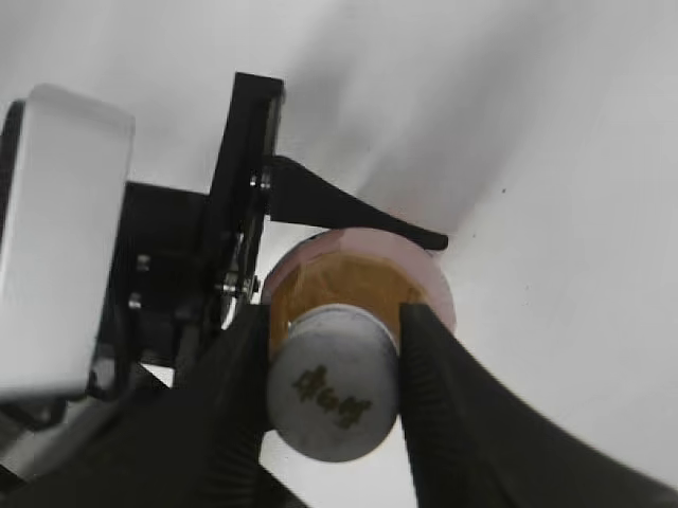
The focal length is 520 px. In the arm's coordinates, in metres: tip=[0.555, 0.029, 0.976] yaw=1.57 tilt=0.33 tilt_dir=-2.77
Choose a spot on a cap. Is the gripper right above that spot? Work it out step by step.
Cap: pixel (333, 381)
Spot straight below the gripper: (336, 343)
Gap right in the image ≈ 0.001 m
Gap up in the image ≈ -0.001 m
Image right, in the arm's axes = (cos(yaw), sin(yaw)) = (cos(1.57), sin(1.57)) = (0.001, 1.000)
Image up, in the arm's axes = (-sin(yaw), cos(yaw)) = (-1.000, 0.001)
Move = gap right · image right + gap up · image up = 0.001 · (0.001, 1.000) + (-0.001) · (-1.000, 0.001) = (0.001, 0.001) m
Target = tip + move = (0.555, 0.029) + (0.001, 0.001) = (0.556, 0.030) m
Length of the move = √(0.001² + 0.001²) = 0.001 m
Lined up (within 0.02 m)? 0.001 < 0.02, so yes
